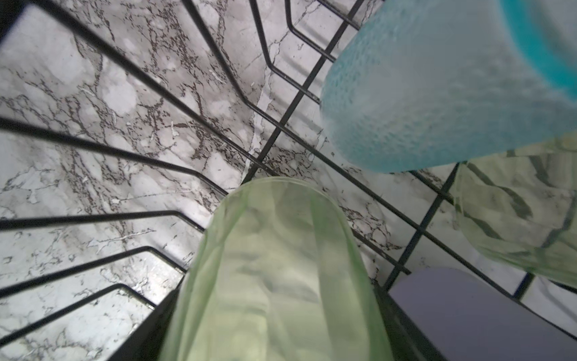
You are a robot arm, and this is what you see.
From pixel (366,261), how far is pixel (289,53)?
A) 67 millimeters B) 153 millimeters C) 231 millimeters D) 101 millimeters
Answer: B) 153 millimeters
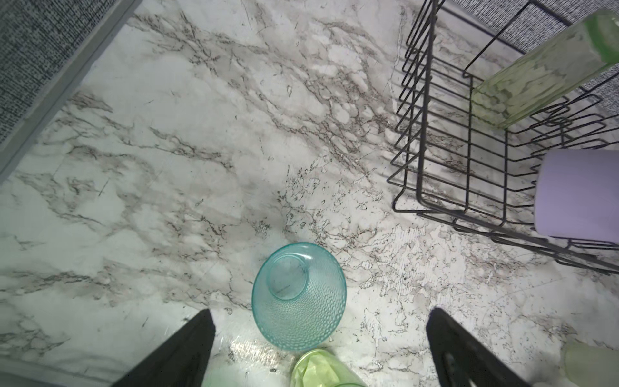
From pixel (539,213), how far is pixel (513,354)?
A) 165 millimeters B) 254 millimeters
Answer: B) 254 millimeters
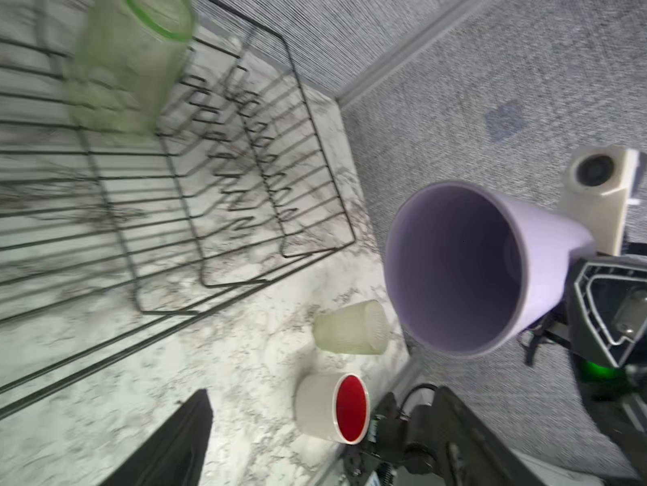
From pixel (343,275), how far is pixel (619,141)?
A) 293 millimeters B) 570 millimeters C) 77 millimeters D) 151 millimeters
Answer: B) 570 millimeters
